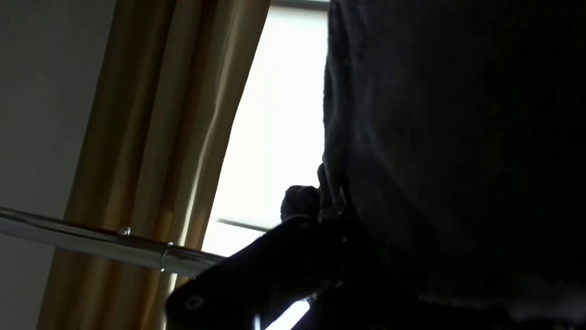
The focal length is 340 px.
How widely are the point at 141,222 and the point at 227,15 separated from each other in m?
0.717

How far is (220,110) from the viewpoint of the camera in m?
1.102

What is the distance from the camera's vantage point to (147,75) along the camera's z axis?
3.643ft

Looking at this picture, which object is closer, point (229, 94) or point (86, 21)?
point (229, 94)

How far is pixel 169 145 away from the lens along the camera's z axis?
1.070m

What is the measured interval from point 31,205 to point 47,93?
17.17 inches

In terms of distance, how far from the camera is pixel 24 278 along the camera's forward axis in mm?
1238

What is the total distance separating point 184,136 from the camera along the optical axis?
3.553 ft

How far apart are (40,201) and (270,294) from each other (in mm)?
1509

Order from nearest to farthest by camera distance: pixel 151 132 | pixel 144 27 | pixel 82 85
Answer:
pixel 151 132 → pixel 144 27 → pixel 82 85

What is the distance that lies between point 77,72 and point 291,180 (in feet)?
3.159

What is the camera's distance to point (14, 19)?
1383 mm

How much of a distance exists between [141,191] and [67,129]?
20.97 inches

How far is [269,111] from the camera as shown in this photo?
3.931ft

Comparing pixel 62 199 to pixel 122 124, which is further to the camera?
pixel 62 199

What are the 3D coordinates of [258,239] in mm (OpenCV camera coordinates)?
(-12, 24, 110)

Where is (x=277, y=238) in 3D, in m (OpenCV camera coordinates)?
(-0.006, 0.024, 0.111)

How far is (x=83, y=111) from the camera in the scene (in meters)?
1.303

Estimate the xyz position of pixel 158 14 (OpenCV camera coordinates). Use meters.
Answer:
(-0.460, -0.511, 1.132)

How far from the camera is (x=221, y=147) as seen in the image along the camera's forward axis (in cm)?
109.5

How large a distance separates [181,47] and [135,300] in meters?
0.805

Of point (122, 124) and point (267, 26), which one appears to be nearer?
point (122, 124)

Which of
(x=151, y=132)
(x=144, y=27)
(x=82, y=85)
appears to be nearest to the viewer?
(x=151, y=132)
